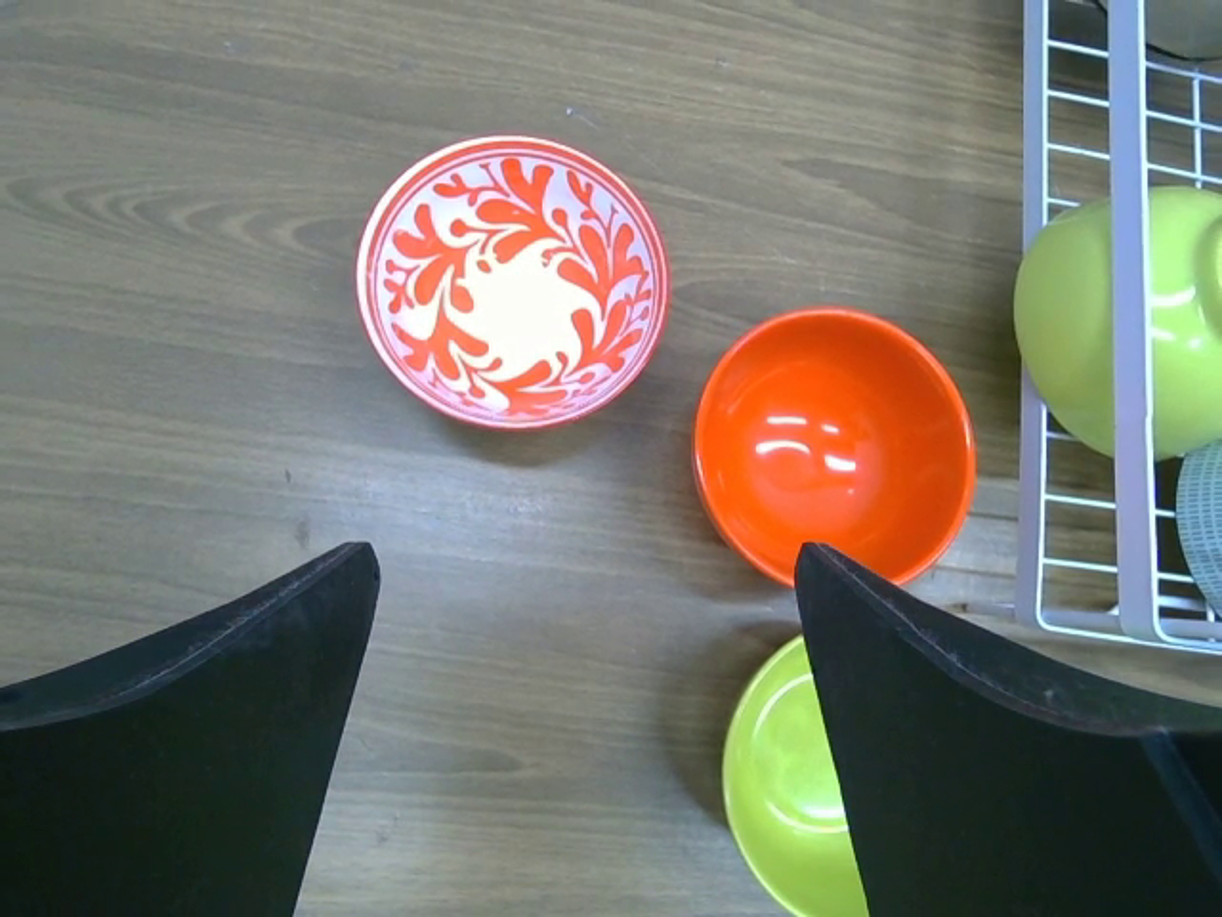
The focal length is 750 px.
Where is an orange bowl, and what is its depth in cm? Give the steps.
Location: (833, 428)
Endpoints: (693, 450), (972, 441)
Span in pixels = √((972 - 693)² + (450 - 441)²) = 279 px
Actual span ≈ 11.1 cm
Distance from the camera = focal length × actual span / span in pixels = 750 × 11.1 / 279 = 29.8 cm
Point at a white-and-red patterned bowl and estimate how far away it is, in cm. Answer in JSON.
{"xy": [516, 276], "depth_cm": 32.0}
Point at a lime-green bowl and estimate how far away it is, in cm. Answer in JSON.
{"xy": [778, 772], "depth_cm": 31.0}
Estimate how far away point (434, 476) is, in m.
0.317
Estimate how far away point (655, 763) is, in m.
0.310
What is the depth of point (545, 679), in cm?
31.0
